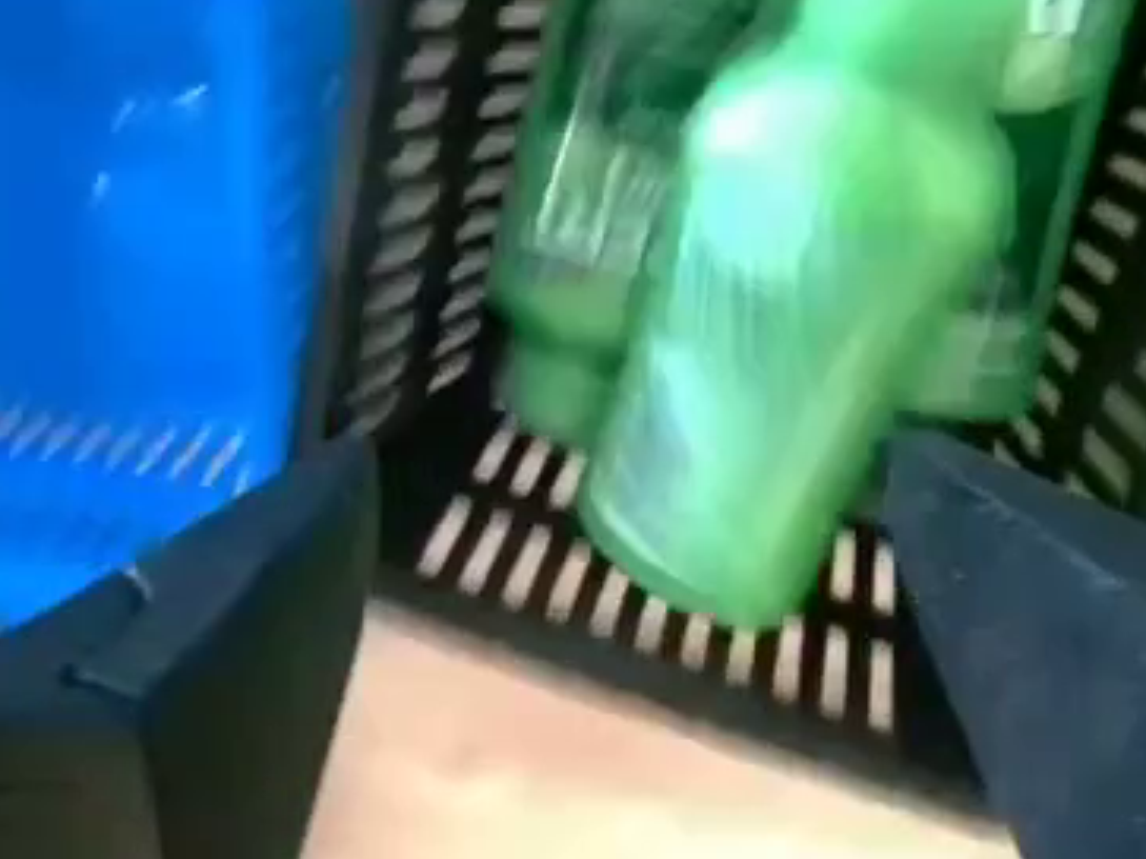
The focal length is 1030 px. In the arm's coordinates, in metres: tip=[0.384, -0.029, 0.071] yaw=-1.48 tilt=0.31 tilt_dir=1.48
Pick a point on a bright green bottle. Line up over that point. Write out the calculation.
Bright green bottle: at (835, 228)
Spot straight below the gripper: (713, 405)
Offset right in the image ≈ 0.014 m
Offset up in the image ≈ 0.025 m
Image right, in the arm's axes = (cos(yaw), sin(yaw)) = (cos(-1.48), sin(-1.48)) = (0.091, -0.996)
Image up, in the arm's axes = (-sin(yaw), cos(yaw)) = (0.996, 0.091)
Move = offset right × image right + offset up × image up = 0.014 × (0.091, -0.996) + 0.025 × (0.996, 0.091) = (0.026, -0.012) m
Goal = tip + move = (0.384, -0.029) + (0.026, -0.012) = (0.410, -0.041) m
Length of the move = √(0.026² + (-0.012)²) = 0.029 m
Lined up before the move (within 0.02 m)? 0.029 ≥ 0.02, so no
